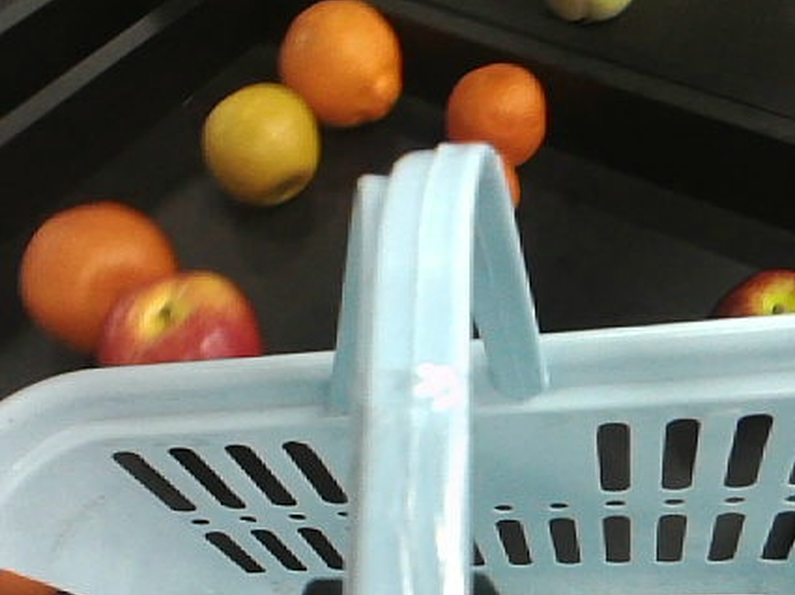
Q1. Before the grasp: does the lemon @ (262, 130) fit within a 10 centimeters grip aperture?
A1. yes

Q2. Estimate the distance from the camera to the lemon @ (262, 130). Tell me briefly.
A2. 64.1 centimeters from the camera.

